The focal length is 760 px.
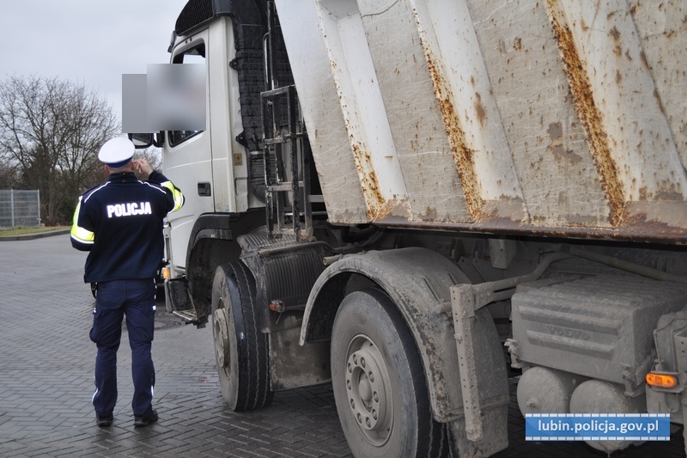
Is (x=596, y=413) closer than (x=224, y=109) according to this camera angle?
Yes

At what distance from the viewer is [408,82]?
10.6ft

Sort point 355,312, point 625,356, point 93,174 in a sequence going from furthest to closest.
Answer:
point 93,174 > point 355,312 > point 625,356

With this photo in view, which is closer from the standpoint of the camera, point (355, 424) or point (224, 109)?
point (355, 424)

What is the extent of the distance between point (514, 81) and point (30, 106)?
36.7 m

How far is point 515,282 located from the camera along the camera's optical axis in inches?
128

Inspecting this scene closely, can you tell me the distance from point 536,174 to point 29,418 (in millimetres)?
4274

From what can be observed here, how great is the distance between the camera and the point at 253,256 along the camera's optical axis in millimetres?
4914

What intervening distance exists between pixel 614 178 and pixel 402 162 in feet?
3.86

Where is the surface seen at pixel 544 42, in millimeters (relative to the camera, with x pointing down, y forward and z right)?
(-613, 2510, 662)

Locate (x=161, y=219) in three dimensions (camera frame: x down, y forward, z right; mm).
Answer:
(-67, 5398, -1284)

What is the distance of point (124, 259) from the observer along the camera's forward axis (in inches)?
202

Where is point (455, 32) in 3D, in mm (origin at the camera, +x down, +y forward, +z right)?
(-758, 2943, 432)

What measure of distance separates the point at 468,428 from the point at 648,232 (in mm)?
1237

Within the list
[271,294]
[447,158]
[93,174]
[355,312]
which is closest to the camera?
[447,158]

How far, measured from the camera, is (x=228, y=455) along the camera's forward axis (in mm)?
4500

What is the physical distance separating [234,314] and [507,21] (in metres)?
2.98

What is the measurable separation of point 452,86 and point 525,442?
7.52 feet

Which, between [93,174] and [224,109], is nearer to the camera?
[224,109]

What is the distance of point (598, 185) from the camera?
7.99ft

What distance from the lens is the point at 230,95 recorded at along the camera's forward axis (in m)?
5.28

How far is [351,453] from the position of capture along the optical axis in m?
4.31

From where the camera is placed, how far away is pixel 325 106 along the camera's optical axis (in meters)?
3.88
